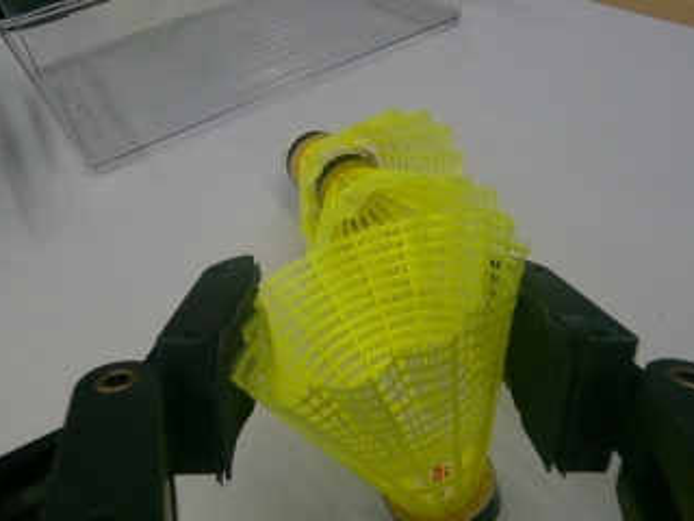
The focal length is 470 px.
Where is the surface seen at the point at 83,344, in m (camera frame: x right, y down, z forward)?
(-0.100, 0.032, 0.174)

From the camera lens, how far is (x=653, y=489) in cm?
6.2

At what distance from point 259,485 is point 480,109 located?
0.672ft

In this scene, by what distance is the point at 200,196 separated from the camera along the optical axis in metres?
0.22

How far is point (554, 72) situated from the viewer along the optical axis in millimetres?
263

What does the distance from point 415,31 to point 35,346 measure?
277mm

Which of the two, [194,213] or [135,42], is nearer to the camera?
[194,213]

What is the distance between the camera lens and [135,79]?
0.999 feet

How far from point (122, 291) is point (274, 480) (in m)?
0.10

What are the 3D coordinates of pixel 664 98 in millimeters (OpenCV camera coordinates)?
(158, -81, 238)

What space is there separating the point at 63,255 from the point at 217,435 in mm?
176

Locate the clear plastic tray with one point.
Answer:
[230, 55]

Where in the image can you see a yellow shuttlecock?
(393, 370)

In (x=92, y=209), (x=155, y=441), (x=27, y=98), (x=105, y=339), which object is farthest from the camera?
(x=27, y=98)

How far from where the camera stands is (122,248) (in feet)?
0.67

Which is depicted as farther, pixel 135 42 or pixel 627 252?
pixel 135 42

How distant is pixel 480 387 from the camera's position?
0.08 m

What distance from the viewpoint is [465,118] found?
244 mm

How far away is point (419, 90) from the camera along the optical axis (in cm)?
26.5
